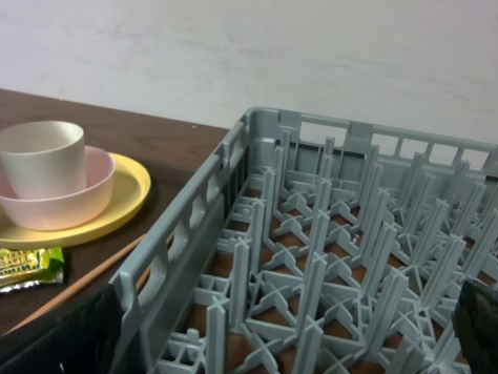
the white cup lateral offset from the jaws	252 millimetres left
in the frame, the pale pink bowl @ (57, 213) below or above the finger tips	above
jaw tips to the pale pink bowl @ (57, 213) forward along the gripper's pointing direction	211 millimetres
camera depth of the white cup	335 millimetres
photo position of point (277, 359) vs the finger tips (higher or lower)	lower
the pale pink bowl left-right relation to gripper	left
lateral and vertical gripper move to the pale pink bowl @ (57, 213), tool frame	216 millimetres left, then 86 millimetres down
